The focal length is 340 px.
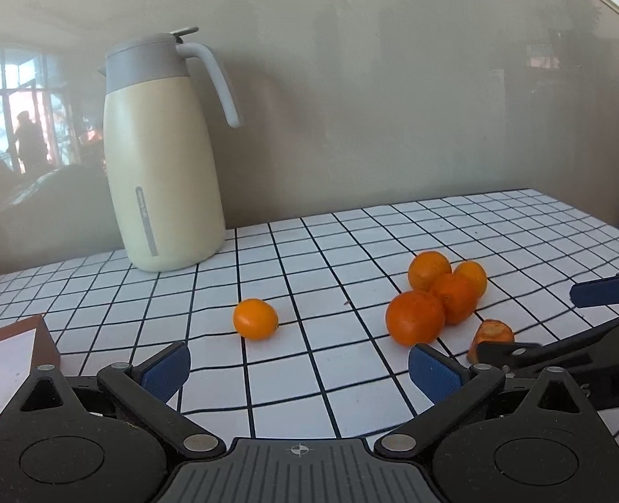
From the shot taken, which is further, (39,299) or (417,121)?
(417,121)

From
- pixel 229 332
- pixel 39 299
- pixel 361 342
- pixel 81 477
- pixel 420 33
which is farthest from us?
pixel 420 33

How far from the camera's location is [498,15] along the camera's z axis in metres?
0.449

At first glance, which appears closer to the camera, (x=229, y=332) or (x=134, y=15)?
(x=229, y=332)

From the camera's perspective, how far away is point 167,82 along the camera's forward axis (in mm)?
303

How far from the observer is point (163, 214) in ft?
1.104

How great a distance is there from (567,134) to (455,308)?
676 millimetres

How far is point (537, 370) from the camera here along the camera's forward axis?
0.397 ft

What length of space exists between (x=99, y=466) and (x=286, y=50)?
1.658 feet

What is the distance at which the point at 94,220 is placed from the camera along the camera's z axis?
0.455 m

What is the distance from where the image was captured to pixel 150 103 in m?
0.299

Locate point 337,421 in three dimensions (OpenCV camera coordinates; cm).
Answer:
(1.7, 9.8, 17.8)

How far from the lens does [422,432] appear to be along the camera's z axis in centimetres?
6.3

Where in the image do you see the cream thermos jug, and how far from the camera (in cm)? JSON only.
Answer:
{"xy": [160, 156], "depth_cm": 31.9}

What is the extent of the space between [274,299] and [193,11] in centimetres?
41.8

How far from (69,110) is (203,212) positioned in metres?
0.297

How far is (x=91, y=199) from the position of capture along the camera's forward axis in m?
0.442

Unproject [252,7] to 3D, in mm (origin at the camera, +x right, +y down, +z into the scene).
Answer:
(-79, -353, 390)
